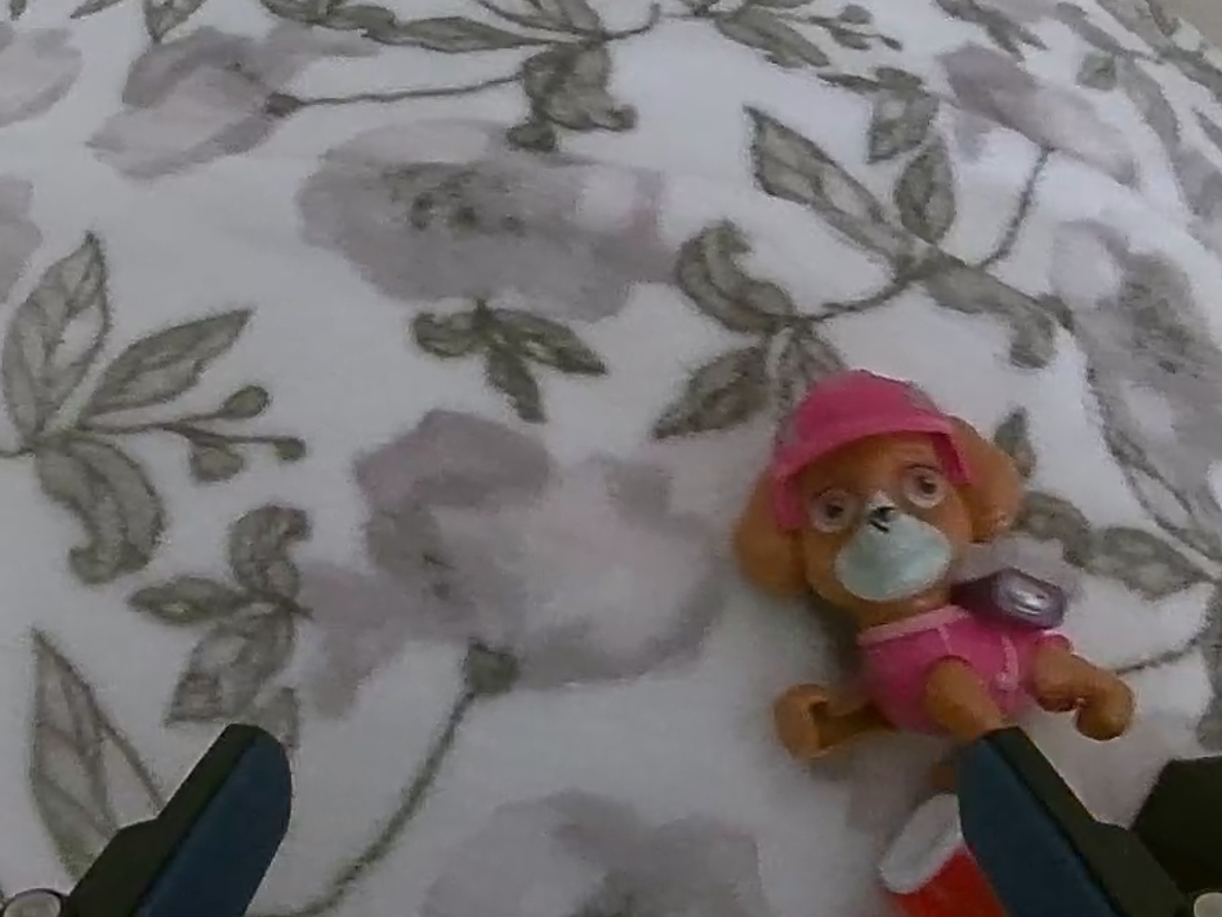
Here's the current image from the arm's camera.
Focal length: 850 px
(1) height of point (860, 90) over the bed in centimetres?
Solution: 0.0 centimetres.
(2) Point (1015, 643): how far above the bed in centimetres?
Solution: 2.1 centimetres.
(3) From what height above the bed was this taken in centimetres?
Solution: 14.2 centimetres.
